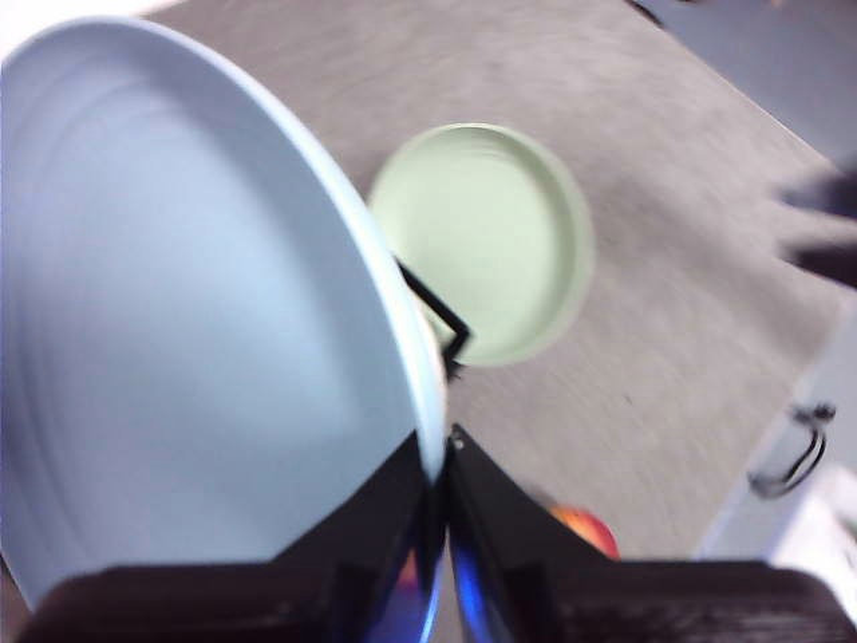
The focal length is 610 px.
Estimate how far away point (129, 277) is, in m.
0.171
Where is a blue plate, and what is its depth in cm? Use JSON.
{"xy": [176, 310], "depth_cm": 16.5}
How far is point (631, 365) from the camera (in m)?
0.610
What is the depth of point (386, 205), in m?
0.525
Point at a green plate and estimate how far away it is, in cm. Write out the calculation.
Position in the image: (489, 241)
Edge pixels: (435, 128), (552, 342)
Size in the image = √((552 - 435)² + (342 - 128)²) = 244 px
Physical size ≈ 19.3 cm
Distance from the camera = focal length · physical size / size in the image = 610 · 19.3 / 244 = 48.2 cm
